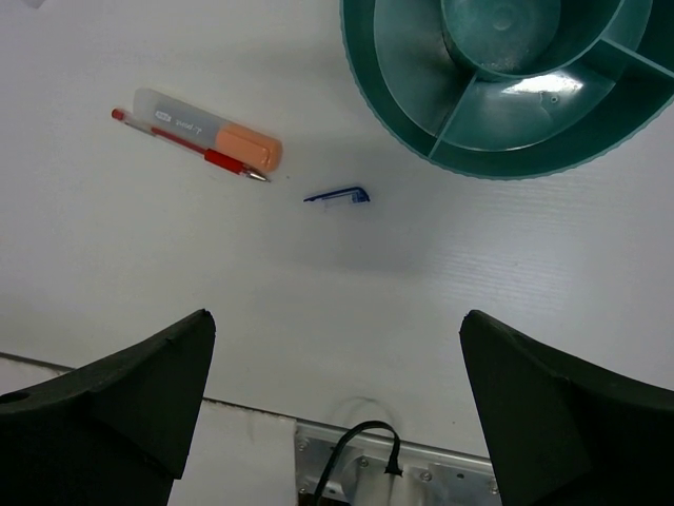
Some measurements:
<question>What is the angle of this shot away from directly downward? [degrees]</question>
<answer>26 degrees</answer>
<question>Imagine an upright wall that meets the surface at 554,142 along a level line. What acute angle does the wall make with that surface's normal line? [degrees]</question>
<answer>86 degrees</answer>
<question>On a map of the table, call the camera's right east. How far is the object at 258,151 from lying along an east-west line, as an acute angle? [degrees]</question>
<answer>18 degrees</answer>
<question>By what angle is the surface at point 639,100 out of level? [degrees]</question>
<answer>88 degrees</answer>
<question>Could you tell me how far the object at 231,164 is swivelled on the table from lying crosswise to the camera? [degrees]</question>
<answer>20 degrees</answer>
